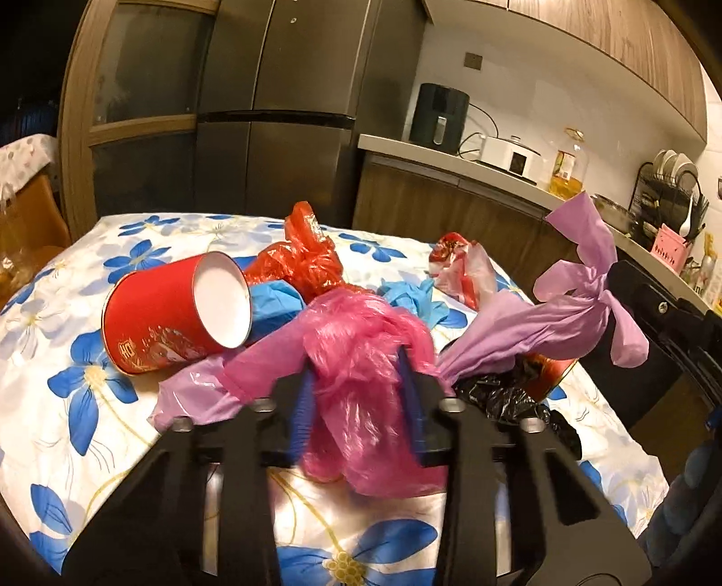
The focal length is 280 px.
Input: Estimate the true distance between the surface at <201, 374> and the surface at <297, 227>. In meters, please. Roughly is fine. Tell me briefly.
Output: About 0.14m.
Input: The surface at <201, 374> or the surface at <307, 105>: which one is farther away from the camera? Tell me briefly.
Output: The surface at <307, 105>, it's more distant.
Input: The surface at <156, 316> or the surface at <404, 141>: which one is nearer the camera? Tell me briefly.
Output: The surface at <156, 316> is nearer.
